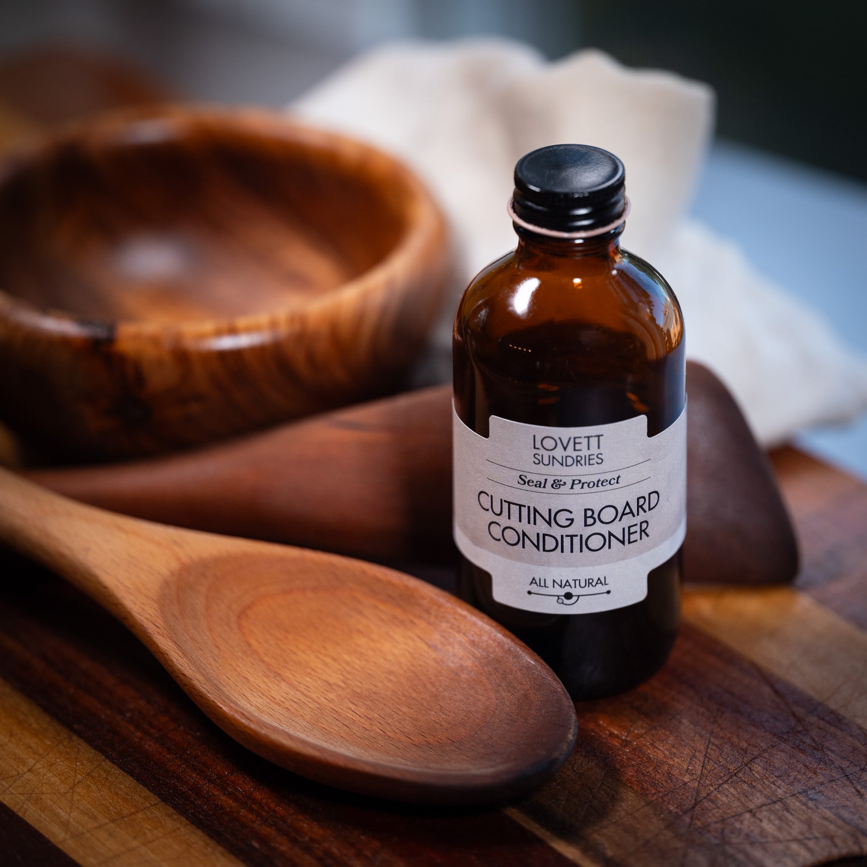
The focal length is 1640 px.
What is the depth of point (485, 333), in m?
0.344
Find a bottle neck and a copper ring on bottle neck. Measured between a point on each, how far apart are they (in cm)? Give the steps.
Bottle neck: pixel (567, 244), depth: about 33.6 cm
Copper ring on bottle neck: pixel (569, 233), depth: about 32.7 cm
Offset in the image plane: about 0.1 cm
Depth offset = 33.6 - 32.7 = 0.9 cm
Total distance = sqrt(offset in the image plane^2 + depth offset^2) = sqrt(0.1^2 + 0.9^2) = 0.9 cm
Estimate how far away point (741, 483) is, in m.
0.405
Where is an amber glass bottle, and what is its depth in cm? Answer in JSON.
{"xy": [575, 431], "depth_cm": 34.1}
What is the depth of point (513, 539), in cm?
35.5
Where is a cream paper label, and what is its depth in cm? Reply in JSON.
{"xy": [569, 509], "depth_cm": 34.8}
